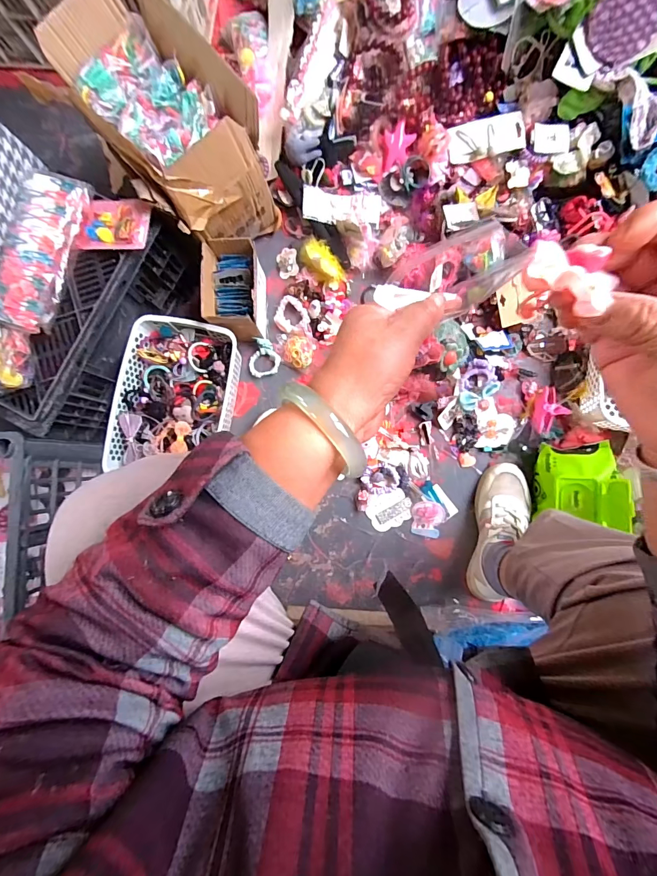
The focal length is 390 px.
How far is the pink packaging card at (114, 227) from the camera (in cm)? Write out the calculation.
Edges: (80, 227), (149, 227)
True size ≈ 10.6 cm
Size in the image = 149 − 80 = 69 px
Depth = focal length × true size / size in the image = 390 × 10.6 / 69 = 59.9 cm
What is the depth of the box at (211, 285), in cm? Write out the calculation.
Edges: (237, 239), (241, 341)
True size ≈ 19.0 cm
Size in the image = √((241 − 237)² + (341 − 239)²) = 102 px
Depth = focal length × true size / size in the image = 390 × 19.0 / 102 = 72.6 cm
